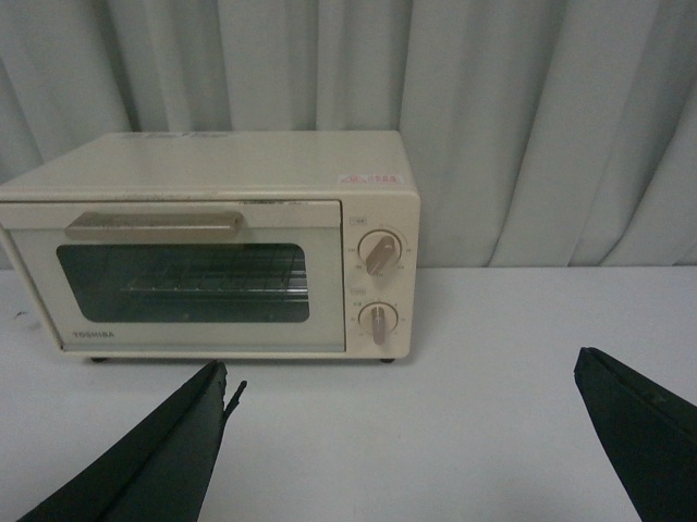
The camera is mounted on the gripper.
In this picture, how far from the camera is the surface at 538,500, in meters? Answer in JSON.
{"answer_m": 0.330}

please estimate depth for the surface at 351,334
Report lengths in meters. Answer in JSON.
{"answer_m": 0.370}

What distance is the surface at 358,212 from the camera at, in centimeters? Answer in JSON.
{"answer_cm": 31.5}

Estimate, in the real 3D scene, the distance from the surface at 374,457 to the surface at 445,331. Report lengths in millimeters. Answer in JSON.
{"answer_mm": 187}

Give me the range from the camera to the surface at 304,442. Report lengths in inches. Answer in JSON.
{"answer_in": 14.7}

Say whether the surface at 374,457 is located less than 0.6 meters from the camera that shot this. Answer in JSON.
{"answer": true}

